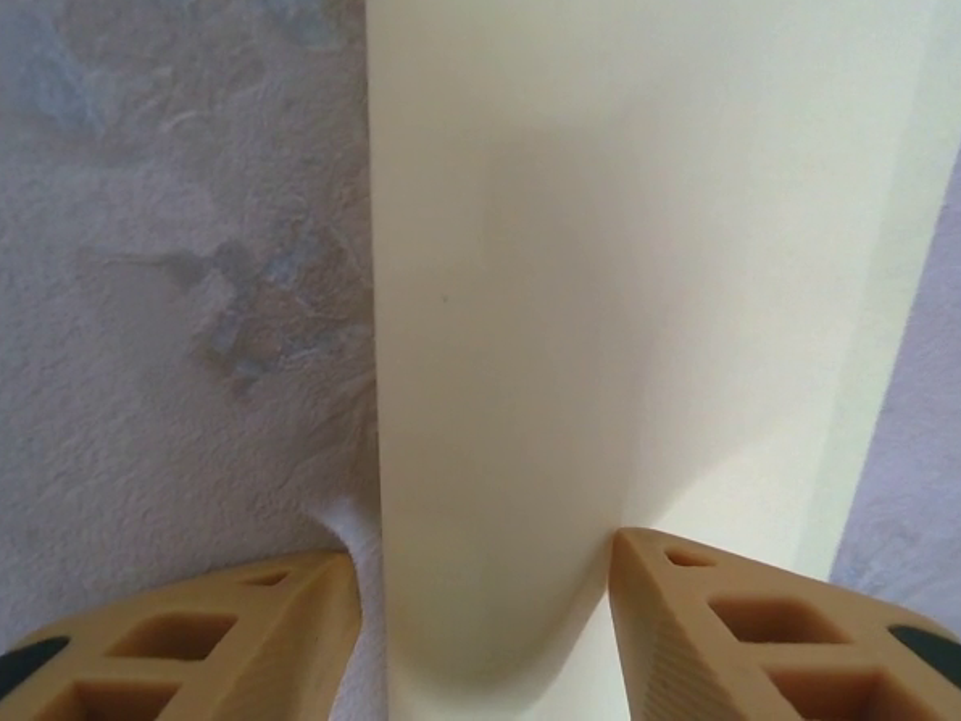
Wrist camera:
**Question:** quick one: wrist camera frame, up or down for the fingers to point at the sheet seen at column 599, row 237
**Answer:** up

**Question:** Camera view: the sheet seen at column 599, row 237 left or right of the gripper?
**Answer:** right

